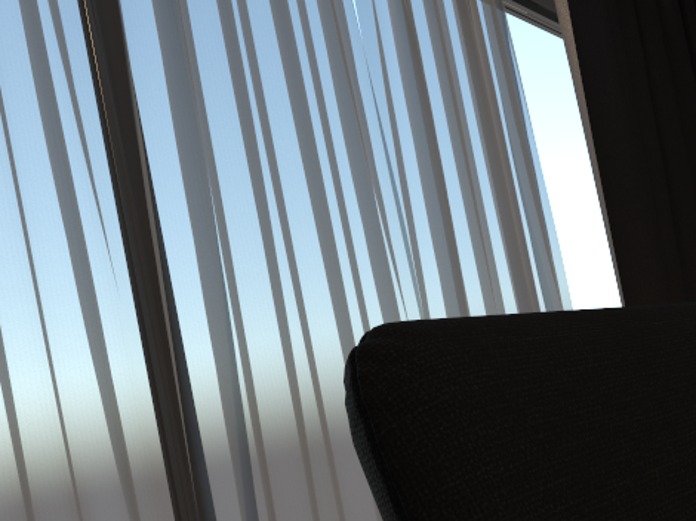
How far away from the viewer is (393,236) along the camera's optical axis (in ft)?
11.8

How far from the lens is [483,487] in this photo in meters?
0.33

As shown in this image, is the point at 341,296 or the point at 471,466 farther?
the point at 341,296

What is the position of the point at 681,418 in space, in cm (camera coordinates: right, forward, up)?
(11, 42, -5)

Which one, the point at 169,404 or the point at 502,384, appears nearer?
the point at 502,384

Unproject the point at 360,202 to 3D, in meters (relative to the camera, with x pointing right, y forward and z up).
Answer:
(0.04, 3.46, 0.15)

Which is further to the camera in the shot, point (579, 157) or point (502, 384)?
point (579, 157)

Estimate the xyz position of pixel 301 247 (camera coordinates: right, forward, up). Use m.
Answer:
(-0.11, 3.24, 0.03)

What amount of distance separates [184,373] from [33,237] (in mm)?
447

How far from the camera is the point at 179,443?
2658 millimetres

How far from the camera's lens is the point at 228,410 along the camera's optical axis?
2763 millimetres

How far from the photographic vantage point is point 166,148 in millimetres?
2868

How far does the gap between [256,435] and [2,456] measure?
2.33 feet

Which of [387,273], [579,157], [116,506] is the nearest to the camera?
[116,506]

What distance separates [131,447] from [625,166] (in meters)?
2.20

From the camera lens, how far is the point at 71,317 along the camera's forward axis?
250 cm

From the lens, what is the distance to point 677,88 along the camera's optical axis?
5.03m

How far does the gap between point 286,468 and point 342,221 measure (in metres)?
0.72

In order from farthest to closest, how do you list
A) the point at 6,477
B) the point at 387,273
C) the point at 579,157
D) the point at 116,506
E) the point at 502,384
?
the point at 579,157, the point at 387,273, the point at 116,506, the point at 6,477, the point at 502,384

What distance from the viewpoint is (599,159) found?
13.7 ft

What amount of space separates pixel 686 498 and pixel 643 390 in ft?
0.13

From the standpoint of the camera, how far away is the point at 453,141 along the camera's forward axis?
4.01 meters

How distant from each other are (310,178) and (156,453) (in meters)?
0.92
